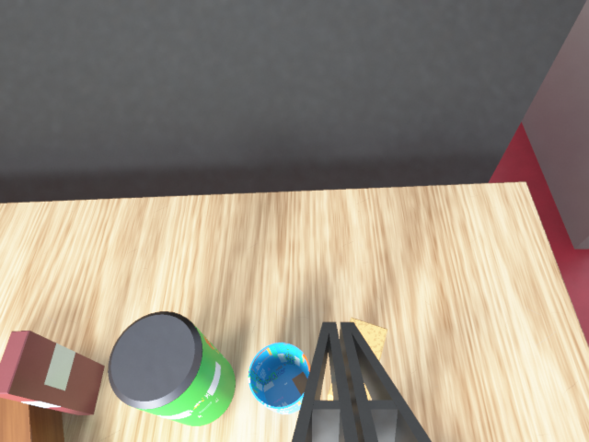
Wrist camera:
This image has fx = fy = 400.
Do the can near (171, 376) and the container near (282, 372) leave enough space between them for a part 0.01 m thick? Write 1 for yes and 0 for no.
1
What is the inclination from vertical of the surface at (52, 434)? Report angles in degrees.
0 deg
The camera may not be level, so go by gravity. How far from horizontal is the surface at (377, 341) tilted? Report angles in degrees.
1 deg
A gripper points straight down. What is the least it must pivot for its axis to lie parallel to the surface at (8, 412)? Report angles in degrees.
90 deg
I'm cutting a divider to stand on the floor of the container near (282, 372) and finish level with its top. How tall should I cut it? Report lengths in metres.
0.06 m
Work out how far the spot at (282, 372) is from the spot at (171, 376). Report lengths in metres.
0.14 m
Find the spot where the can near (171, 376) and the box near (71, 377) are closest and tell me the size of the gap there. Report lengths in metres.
0.07 m
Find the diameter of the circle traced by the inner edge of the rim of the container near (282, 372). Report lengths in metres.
0.05 m
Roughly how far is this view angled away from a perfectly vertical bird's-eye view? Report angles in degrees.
33 deg
